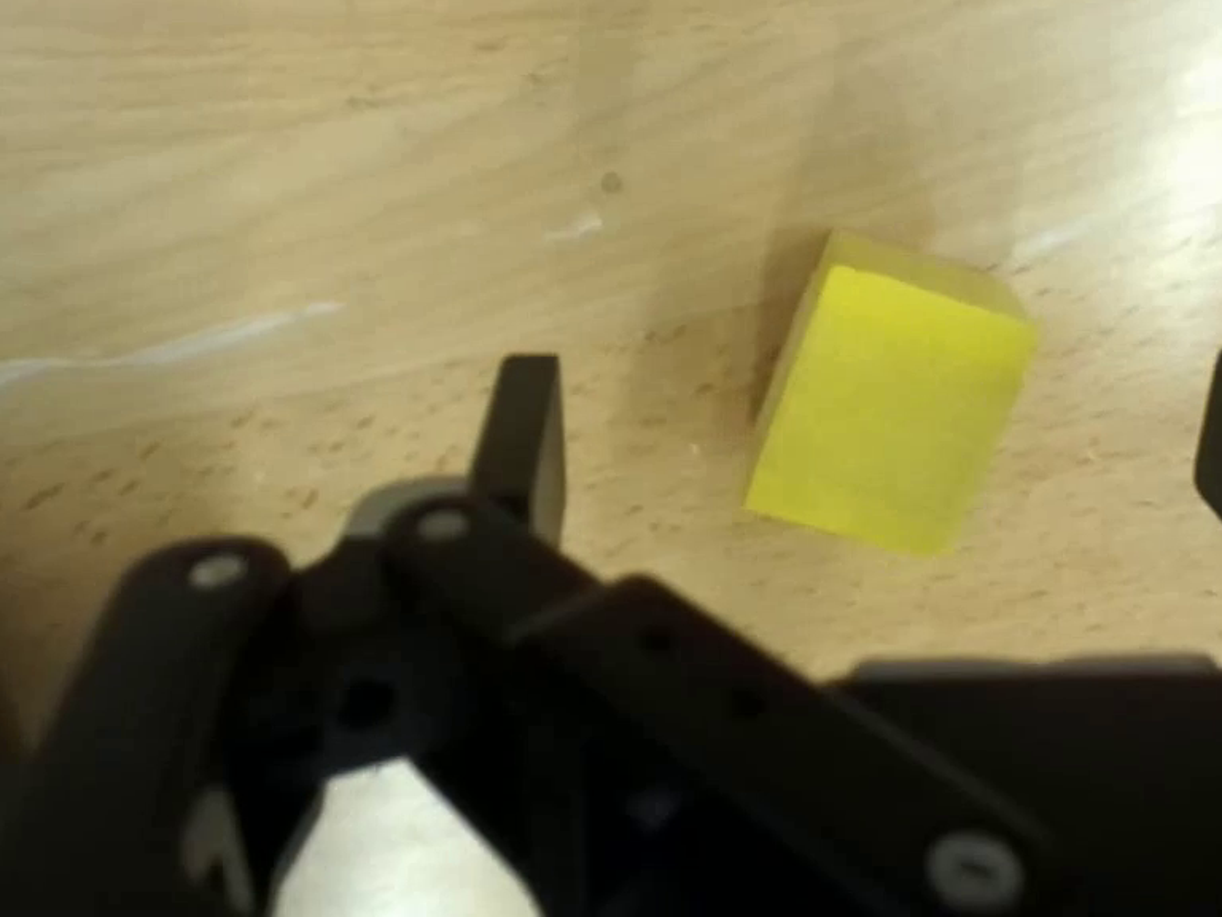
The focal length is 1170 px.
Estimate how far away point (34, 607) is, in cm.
21.5
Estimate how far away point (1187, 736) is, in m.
0.09
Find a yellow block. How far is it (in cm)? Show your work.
Position in the image: (915, 338)
Endpoints: (779, 359), (996, 439)
Size in pixels = √((996 - 779)² + (439 - 359)²) = 231 px
True size ≈ 3.6 cm
Depth = focal length × true size / size in pixels = 1170 × 3.6 / 231 = 18.2 cm
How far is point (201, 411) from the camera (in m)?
0.21
